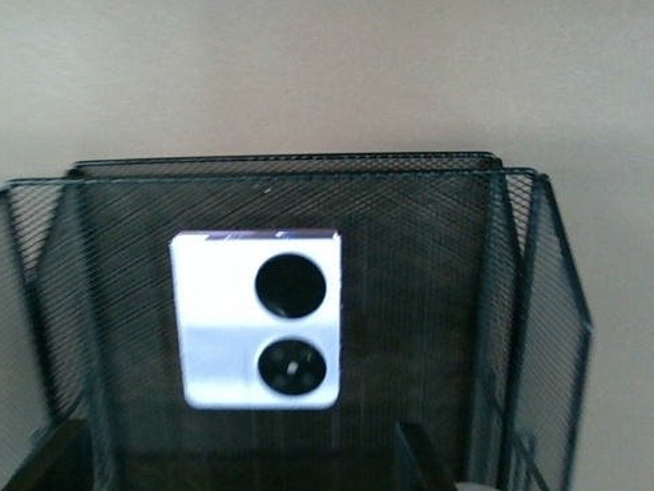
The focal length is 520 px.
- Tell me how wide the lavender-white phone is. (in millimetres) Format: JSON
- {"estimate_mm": 74}
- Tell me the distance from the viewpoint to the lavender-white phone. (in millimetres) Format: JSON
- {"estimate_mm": 231}
